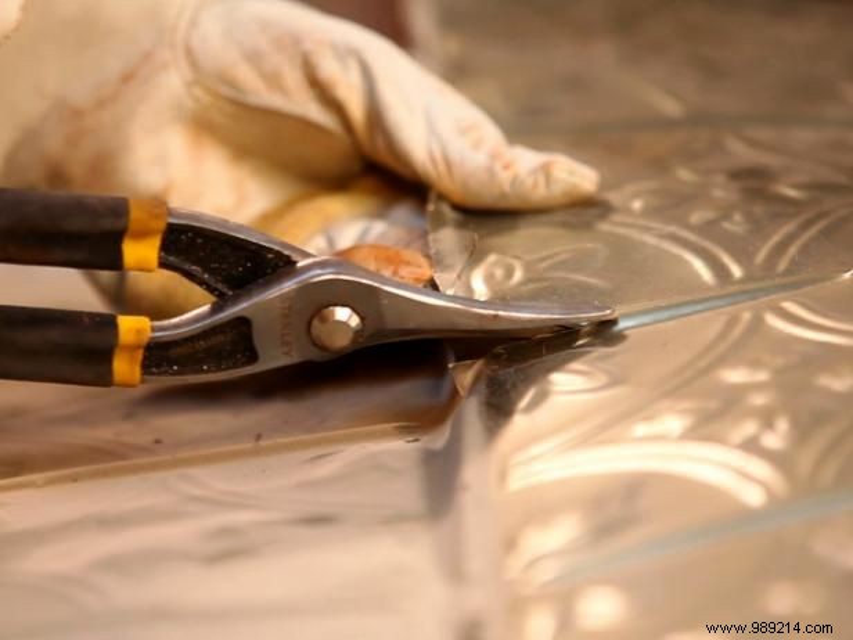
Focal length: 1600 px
Input: So how far away from us is the shear pivot bolt in this picture, in inches? Roughly is fine.
Output: 20 inches
Input: From end to end, how long is the yellow band on handle located at x=144, y=234, in inches? Roughly is fine.
Output: 1 inch
Input: Could you estimate how far the yellow band on handle located at x=144, y=234 is from the camera, in inches? Roughly is fine.
Output: 19 inches
Input: Does the yellow band on handle located at x=144, y=234 measure wider than 1 inch across? Reply YES or NO.
Output: NO
